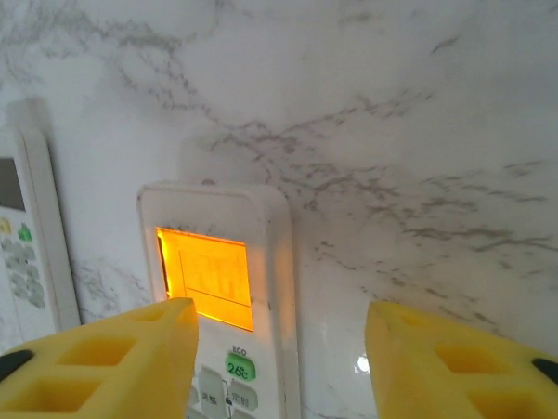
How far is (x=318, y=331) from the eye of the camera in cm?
10.9

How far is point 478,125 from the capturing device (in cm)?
7.4

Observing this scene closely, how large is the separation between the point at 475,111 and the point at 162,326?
7.9cm

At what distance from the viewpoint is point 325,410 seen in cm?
11.4

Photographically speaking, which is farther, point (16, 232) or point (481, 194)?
point (16, 232)

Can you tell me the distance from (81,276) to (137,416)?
15.7 cm

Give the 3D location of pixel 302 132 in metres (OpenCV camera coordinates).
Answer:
(0.006, -0.021, 0.098)

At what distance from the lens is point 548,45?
6.5 cm

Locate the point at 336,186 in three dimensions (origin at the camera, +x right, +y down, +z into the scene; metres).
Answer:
(0.015, -0.006, 0.096)

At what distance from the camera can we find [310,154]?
98 millimetres

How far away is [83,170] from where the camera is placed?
0.17 meters

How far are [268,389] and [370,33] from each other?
0.326 feet

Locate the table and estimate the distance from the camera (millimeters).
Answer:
[429, 115], 79 millimeters

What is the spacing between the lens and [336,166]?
9.4 centimetres

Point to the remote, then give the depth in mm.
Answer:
(227, 291), 106 mm

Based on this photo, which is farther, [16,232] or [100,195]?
[16,232]

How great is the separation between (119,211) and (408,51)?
0.13 meters

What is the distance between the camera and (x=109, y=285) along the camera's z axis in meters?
0.18

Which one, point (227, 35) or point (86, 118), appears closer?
point (227, 35)
